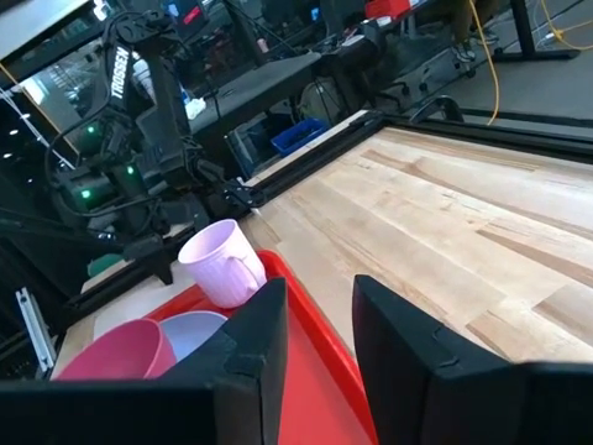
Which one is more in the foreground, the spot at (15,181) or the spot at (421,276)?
The spot at (421,276) is closer.

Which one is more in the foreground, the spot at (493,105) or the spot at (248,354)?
The spot at (248,354) is closer.

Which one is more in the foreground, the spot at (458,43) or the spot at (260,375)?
The spot at (260,375) is closer.

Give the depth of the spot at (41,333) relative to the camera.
Roughly 0.667 m from the viewpoint.

